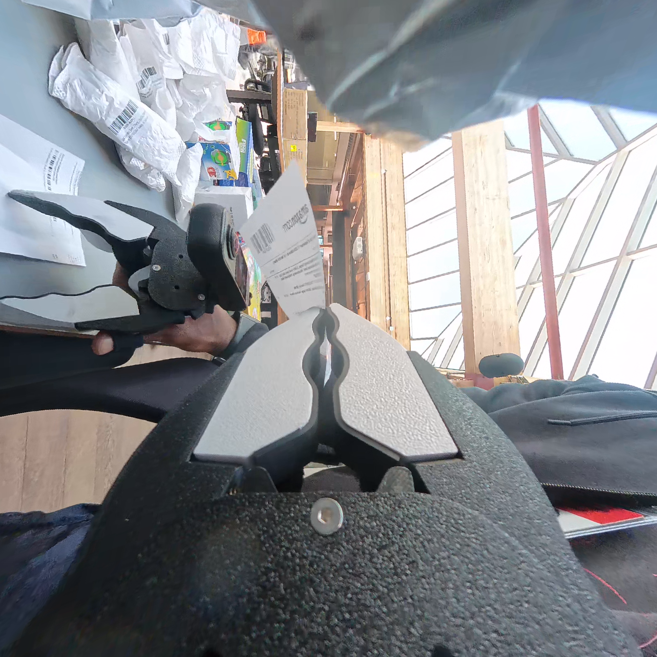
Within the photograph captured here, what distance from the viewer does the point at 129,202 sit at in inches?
13.98

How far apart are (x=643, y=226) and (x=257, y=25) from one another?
5.532 metres

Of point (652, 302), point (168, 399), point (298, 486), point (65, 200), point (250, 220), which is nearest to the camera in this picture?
point (250, 220)

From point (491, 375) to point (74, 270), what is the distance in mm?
3350

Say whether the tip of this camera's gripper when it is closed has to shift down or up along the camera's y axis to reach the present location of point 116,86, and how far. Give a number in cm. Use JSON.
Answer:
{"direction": "up", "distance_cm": 23.4}

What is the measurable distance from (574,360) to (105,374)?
4.757m

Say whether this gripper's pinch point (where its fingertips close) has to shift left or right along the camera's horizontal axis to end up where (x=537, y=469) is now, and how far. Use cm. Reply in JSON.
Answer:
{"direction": "right", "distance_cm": 17.9}

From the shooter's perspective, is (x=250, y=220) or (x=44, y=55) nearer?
(x=250, y=220)

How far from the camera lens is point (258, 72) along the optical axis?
346.6cm

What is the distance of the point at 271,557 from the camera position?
45mm

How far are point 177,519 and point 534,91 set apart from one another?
4.89 inches

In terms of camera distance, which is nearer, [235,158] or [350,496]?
[350,496]

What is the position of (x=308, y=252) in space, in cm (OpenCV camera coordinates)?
(-0.8, -3.2, 11.5)

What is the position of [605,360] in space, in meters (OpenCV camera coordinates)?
(3.259, 0.376, 3.239)

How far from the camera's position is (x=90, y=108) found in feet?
0.871

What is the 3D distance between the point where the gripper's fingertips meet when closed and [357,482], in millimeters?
196

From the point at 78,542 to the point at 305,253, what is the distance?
34.3 cm

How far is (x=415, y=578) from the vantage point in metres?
0.042

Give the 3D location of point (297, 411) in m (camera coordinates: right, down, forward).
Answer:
(-0.008, 0.022, 0.074)

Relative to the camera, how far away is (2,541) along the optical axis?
25.5 centimetres

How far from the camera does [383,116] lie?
0.266 ft

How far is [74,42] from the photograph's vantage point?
0.259 m

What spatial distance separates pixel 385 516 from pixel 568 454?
0.280 m

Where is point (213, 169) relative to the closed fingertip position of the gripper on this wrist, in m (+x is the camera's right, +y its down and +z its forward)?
(-0.241, -0.324, 0.434)

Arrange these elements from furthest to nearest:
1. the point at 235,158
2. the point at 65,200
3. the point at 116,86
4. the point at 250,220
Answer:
1. the point at 235,158
2. the point at 116,86
3. the point at 65,200
4. the point at 250,220

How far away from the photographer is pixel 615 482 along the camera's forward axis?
0.209 metres

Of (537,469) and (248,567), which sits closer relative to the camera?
(248,567)
